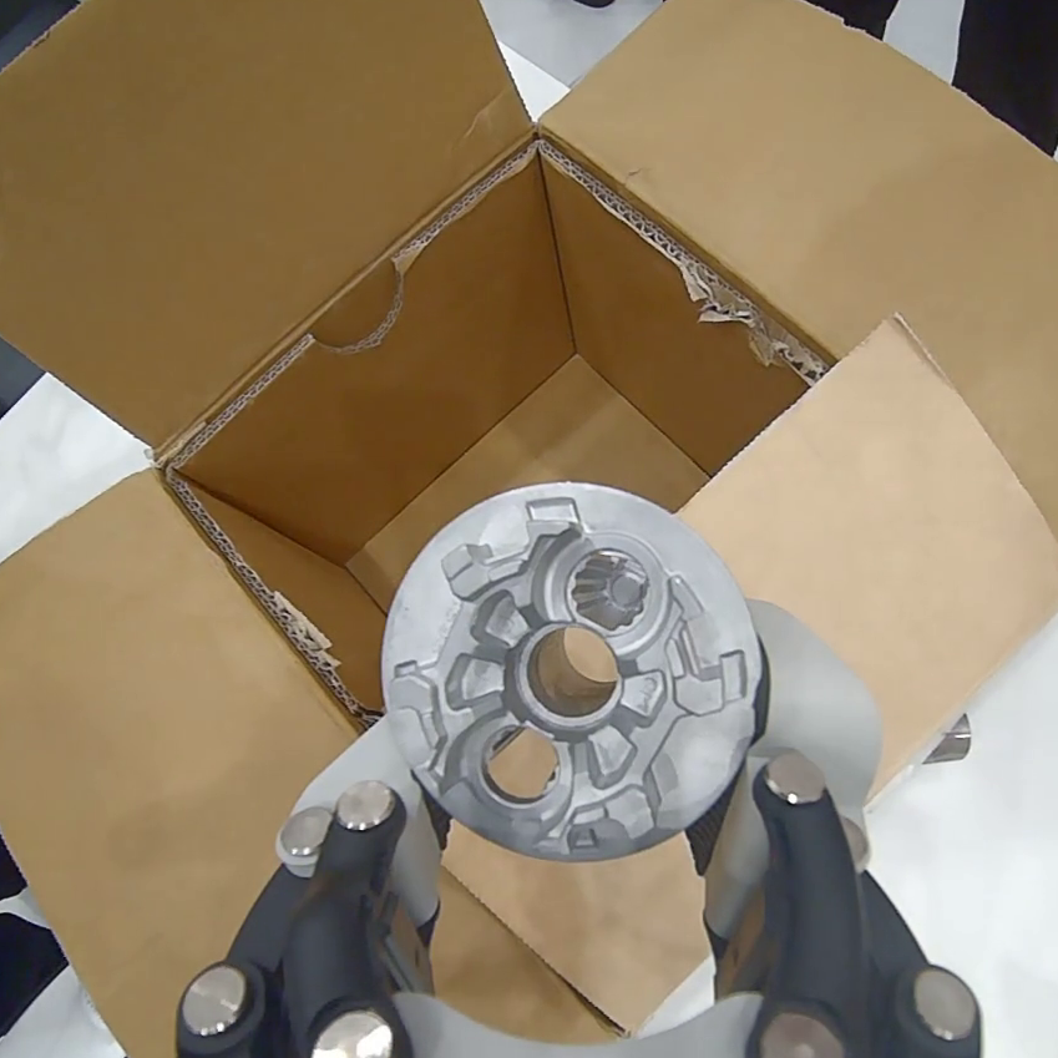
Q: Does a leftward nudge carry the box at 278,216 away from the centre or toward the centre of the image?
A: Away from the centre
Q: If the photo were rotated 180 degrees, which side would the box at 278,216 end up on, right or left?
A: Right
